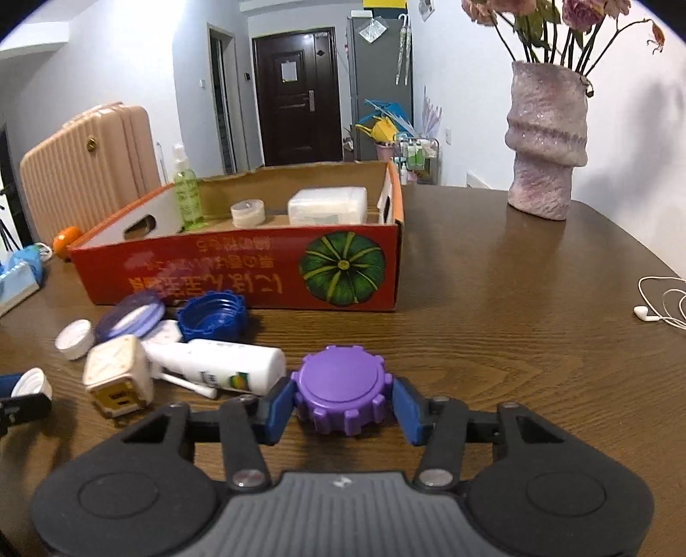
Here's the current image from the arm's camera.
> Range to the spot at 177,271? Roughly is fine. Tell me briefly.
Estimated at 23 centimeters.
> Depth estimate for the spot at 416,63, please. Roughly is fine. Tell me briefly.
Approximately 197 centimeters.
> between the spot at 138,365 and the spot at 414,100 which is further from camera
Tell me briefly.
The farther one is the spot at 414,100.
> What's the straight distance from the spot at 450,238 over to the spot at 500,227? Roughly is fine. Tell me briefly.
That's roughly 9 centimeters.
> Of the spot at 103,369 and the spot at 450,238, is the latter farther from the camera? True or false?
true
